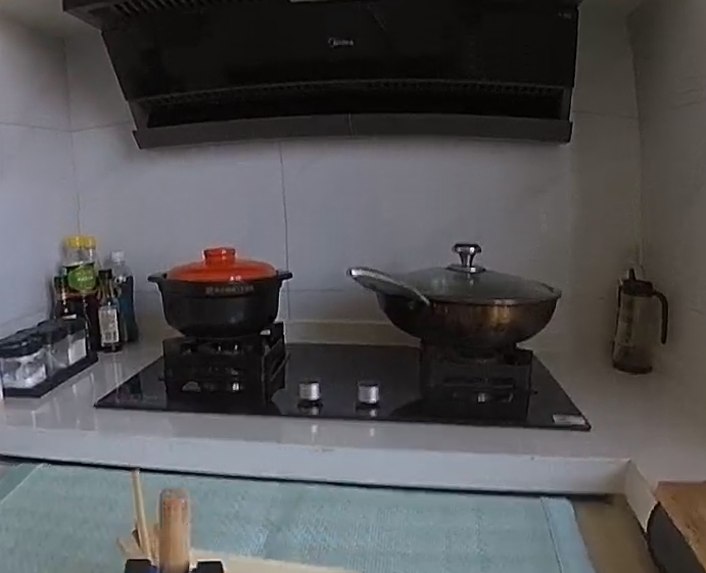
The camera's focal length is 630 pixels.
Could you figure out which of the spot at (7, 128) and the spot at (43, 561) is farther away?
The spot at (7, 128) is further away.
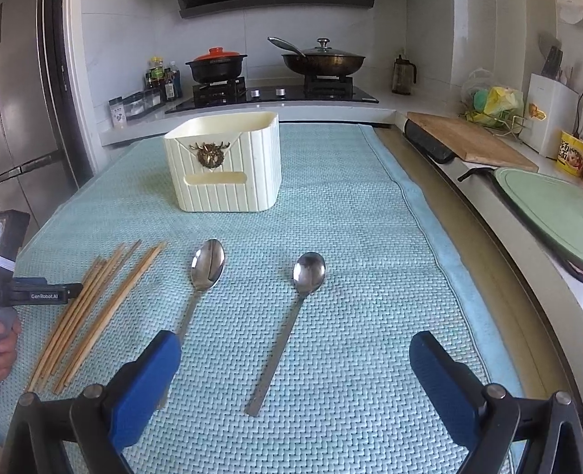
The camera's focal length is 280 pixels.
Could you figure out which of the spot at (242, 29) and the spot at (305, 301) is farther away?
The spot at (242, 29) is further away.
